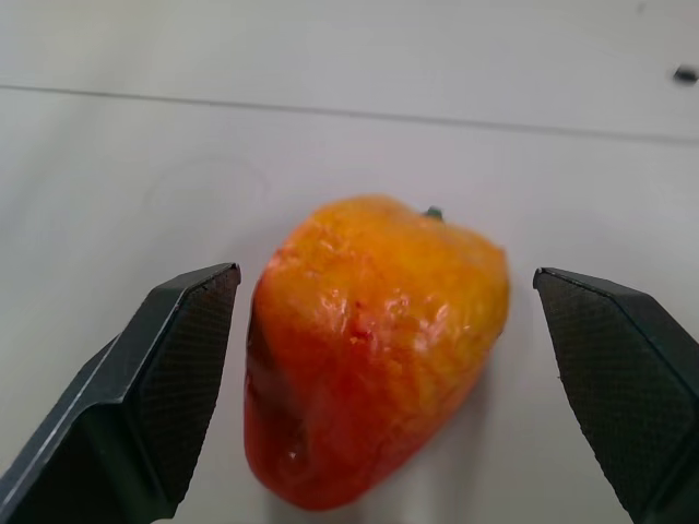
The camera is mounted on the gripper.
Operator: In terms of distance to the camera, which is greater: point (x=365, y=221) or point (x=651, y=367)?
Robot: point (x=365, y=221)
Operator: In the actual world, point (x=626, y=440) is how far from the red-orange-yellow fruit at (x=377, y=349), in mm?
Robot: 42
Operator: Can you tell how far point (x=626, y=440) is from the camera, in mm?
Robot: 68
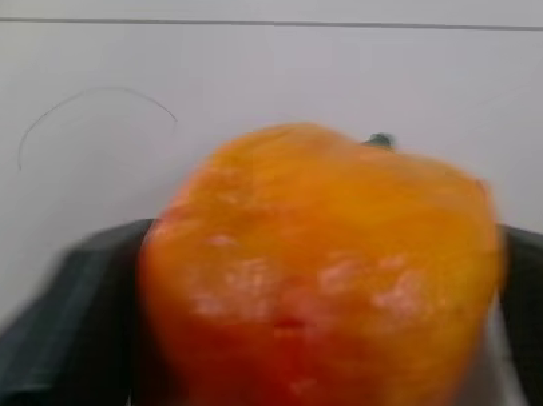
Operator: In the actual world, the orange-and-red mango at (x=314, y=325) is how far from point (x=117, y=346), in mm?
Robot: 29
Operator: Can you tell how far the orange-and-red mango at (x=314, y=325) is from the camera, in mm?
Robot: 63
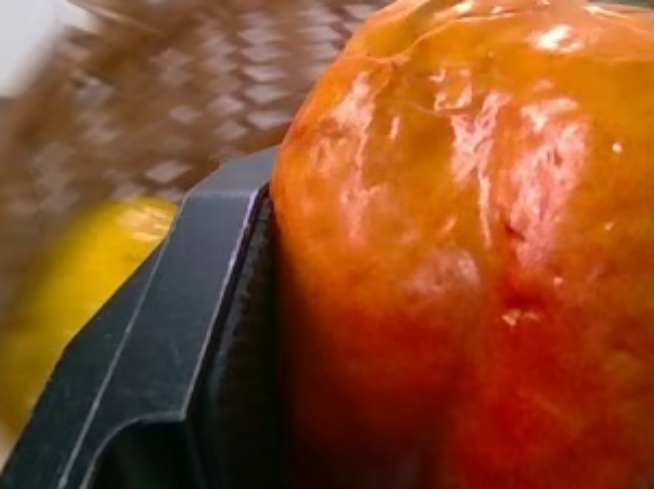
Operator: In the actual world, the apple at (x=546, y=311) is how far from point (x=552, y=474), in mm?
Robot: 12
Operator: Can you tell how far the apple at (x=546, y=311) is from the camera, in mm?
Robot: 63
